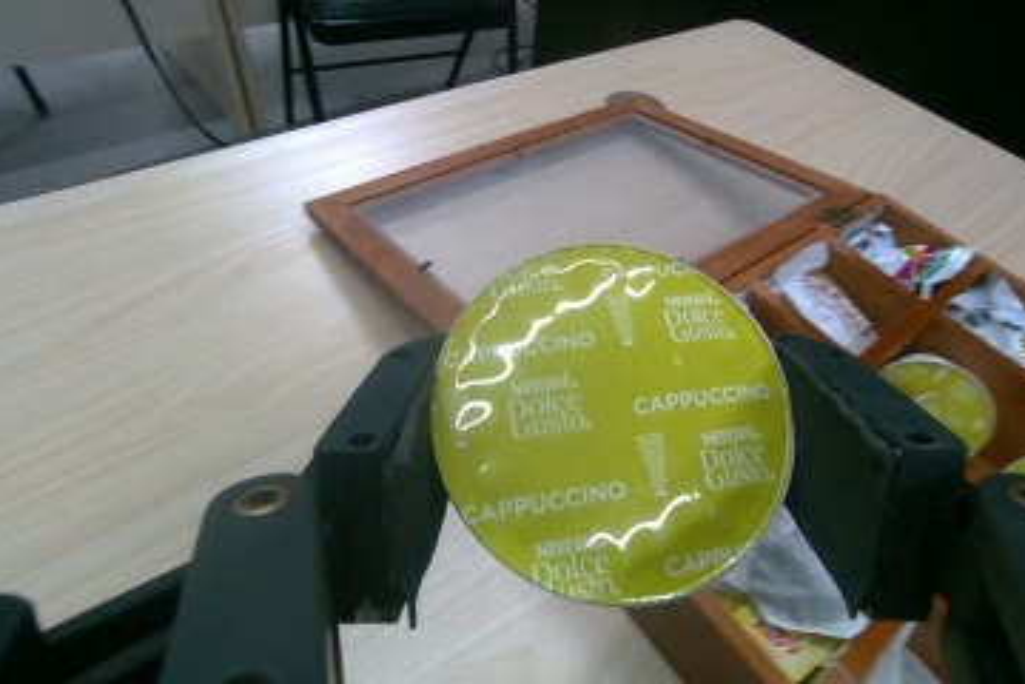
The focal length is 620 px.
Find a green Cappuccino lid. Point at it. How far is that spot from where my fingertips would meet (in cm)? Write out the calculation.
Where the fingertips would meet: at (605, 383), depth ~ 11.4 cm
Green Cappuccino lid: at (613, 420), depth ~ 8.4 cm
Forward = object depth - fingertip depth = 8.4 - 11.4 = -3.0 cm
Right of the fingertips ~ -0.1 cm
Down from the fingertips ~ 0.3 cm
Distance = sqrt(forward**2 + right**2 + down**2) = sqrt((-3.0)**2 + (-0.1)**2 + 0.3**2) = 3.0 cm
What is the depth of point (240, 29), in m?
1.273
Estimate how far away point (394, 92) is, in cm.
151.2
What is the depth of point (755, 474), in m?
0.083
